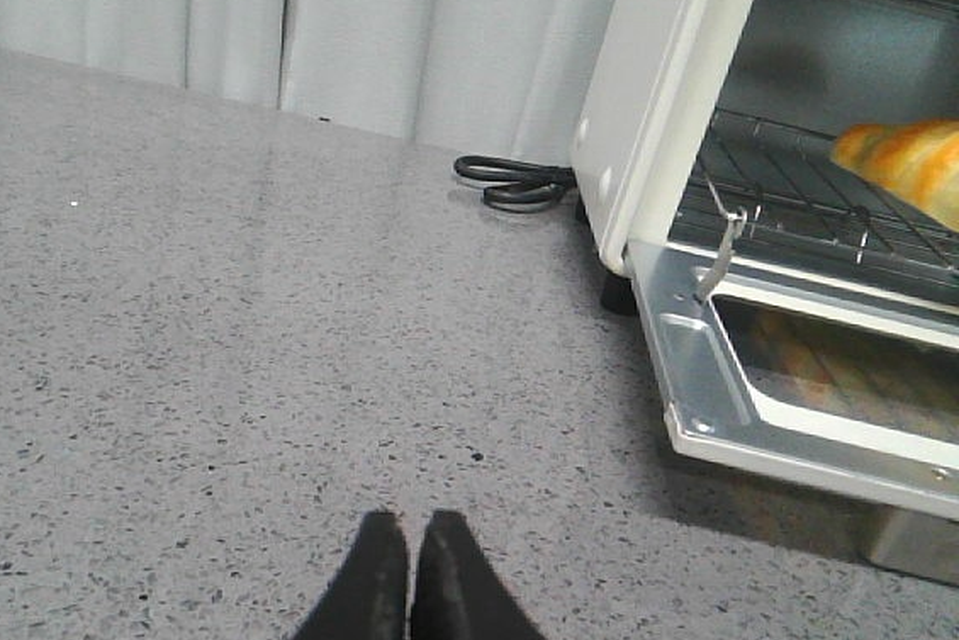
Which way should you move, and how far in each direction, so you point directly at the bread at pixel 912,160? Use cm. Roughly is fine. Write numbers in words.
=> right by twenty-three centimetres, up by one centimetre
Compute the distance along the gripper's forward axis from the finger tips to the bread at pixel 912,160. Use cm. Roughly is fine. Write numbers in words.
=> twenty-nine centimetres
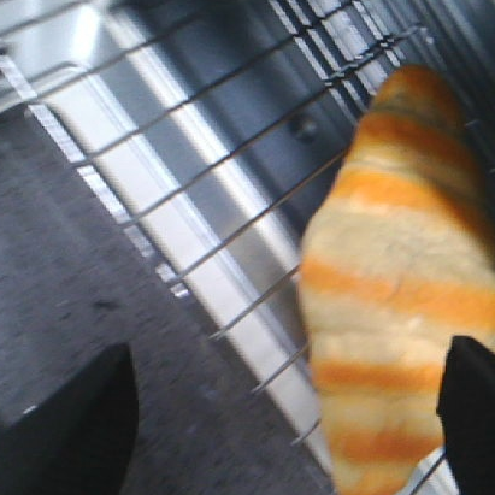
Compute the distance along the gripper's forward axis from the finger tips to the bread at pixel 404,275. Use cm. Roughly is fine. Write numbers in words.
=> seven centimetres
